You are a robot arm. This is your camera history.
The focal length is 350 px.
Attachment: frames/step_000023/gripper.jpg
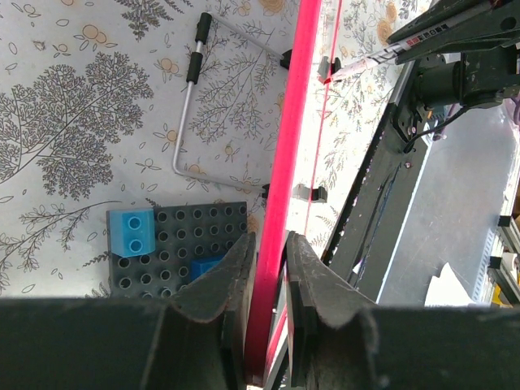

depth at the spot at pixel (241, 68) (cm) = 35
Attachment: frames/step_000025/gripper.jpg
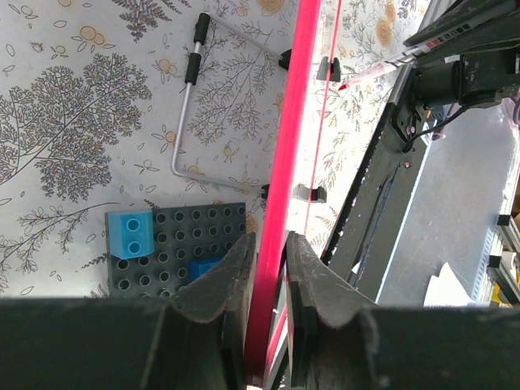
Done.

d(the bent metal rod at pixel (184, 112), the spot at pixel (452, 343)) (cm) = 31
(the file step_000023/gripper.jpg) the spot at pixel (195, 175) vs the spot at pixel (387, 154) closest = spot at pixel (195, 175)
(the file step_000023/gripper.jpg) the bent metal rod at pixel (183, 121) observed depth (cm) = 31
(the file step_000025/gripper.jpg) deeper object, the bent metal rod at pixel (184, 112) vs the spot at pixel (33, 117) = bent metal rod at pixel (184, 112)
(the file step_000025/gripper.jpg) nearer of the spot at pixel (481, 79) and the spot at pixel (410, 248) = spot at pixel (481, 79)
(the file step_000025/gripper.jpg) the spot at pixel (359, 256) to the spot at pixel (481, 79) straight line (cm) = 29
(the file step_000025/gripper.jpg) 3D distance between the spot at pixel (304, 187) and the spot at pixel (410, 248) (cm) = 26
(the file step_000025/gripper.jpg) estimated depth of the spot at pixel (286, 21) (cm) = 39
